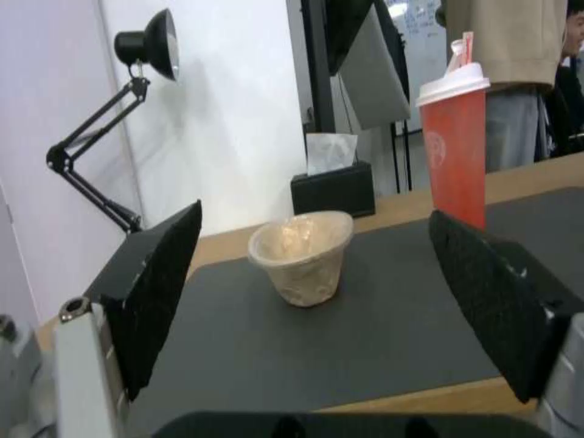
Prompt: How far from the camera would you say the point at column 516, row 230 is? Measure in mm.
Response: 459 millimeters

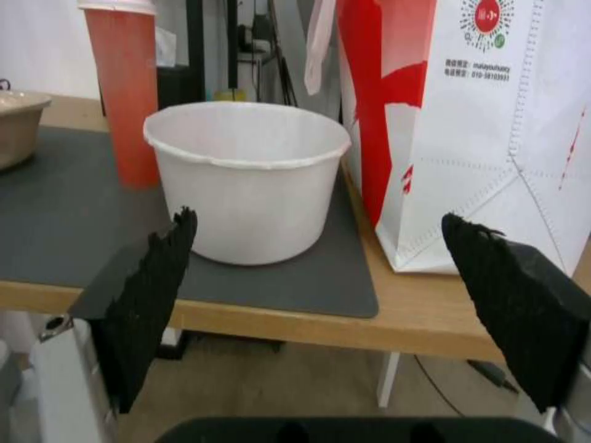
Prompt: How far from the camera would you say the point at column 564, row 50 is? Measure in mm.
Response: 257 millimeters

